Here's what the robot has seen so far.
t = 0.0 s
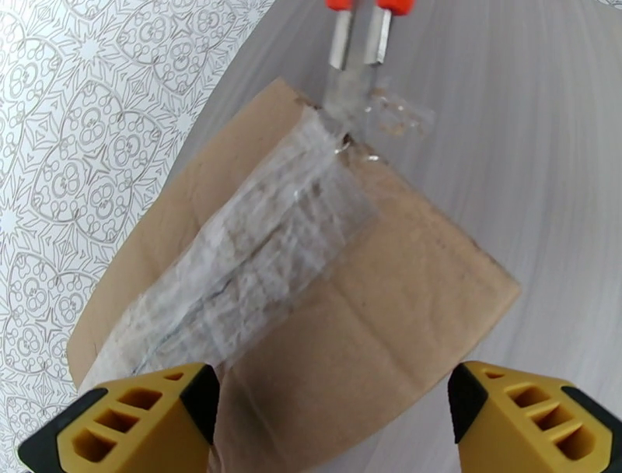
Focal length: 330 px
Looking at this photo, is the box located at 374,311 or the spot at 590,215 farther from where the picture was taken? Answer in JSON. {"value": "spot at 590,215"}
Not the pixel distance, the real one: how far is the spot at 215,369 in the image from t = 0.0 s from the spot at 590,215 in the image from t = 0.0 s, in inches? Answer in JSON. {"value_in": 10.7}
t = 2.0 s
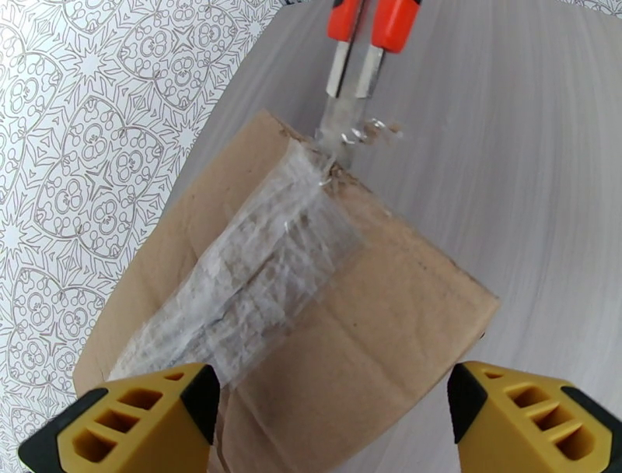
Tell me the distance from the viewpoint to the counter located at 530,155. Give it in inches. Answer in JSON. {"value_in": 9.4}
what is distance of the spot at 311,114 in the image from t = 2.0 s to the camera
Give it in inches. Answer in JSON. {"value_in": 14.3}
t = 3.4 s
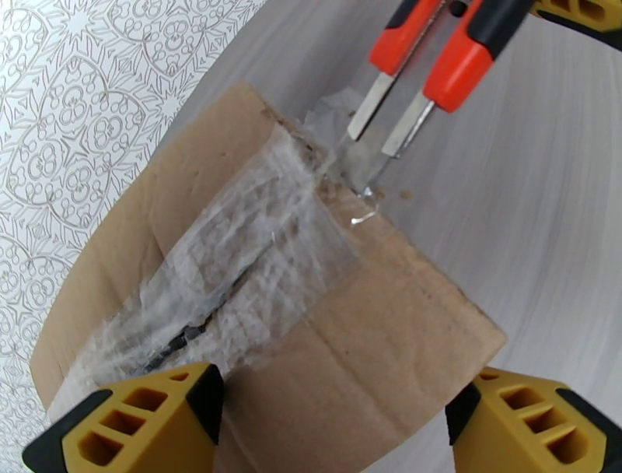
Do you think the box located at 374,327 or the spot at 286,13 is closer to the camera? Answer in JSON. {"value": "box located at 374,327"}
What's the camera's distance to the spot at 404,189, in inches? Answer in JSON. {"value_in": 10.2}
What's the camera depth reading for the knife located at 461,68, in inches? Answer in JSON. {"value_in": 2.6}
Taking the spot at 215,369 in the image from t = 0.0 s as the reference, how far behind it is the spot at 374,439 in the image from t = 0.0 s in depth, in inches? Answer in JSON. {"value_in": 4.3}
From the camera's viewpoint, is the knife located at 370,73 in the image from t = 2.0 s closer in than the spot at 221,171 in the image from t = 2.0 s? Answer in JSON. {"value": true}
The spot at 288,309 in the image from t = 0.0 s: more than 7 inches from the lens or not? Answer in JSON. {"value": false}
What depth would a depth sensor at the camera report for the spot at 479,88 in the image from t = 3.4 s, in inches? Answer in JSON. {"value_in": 10.5}
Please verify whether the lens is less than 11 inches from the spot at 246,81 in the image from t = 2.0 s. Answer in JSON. {"value": false}
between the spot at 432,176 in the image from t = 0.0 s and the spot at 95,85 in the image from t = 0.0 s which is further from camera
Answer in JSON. {"value": "spot at 95,85 in the image from t = 0.0 s"}
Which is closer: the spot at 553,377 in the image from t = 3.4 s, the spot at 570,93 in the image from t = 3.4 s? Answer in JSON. {"value": "spot at 553,377 in the image from t = 3.4 s"}
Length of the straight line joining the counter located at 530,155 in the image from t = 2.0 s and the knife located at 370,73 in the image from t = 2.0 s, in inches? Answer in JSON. {"value_in": 8.5}
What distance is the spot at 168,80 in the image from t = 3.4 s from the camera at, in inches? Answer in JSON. {"value_in": 15.6}
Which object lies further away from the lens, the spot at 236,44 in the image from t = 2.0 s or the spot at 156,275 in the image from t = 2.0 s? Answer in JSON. {"value": "spot at 236,44 in the image from t = 2.0 s"}
